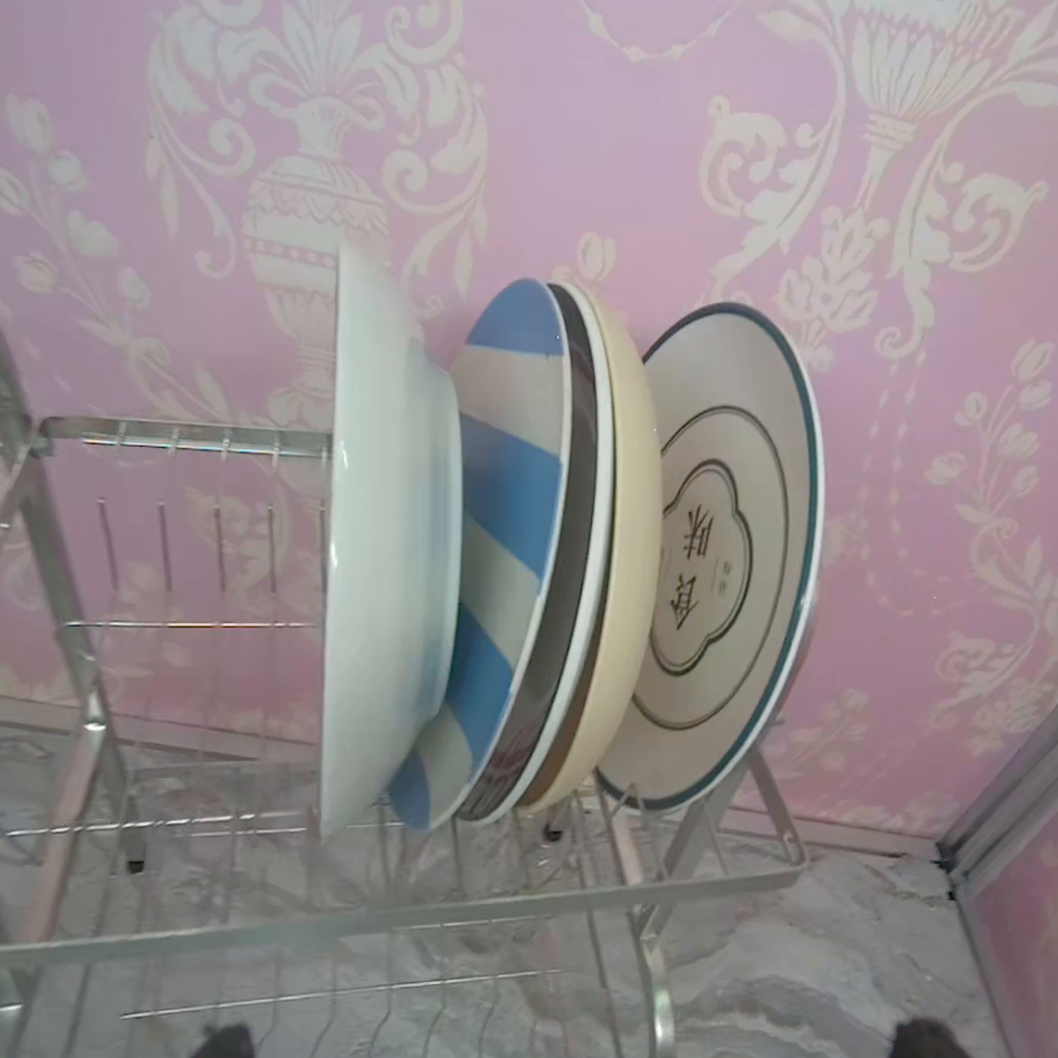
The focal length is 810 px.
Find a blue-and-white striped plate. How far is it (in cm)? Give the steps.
Location: (511, 372)
Edges: (451, 815), (530, 280)
Span in pixels = sqrt((530 - 451)^2 + (815 - 280)^2) = 541 px
Real span: about 17.9 cm
Distance from the camera = focal length * real span / span in pixels = 810 * 17.9 / 541 = 26.8 cm
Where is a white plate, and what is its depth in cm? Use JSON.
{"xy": [392, 541], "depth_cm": 22.6}
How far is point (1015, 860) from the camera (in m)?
0.717
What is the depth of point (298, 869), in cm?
60.3
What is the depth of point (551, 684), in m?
0.240
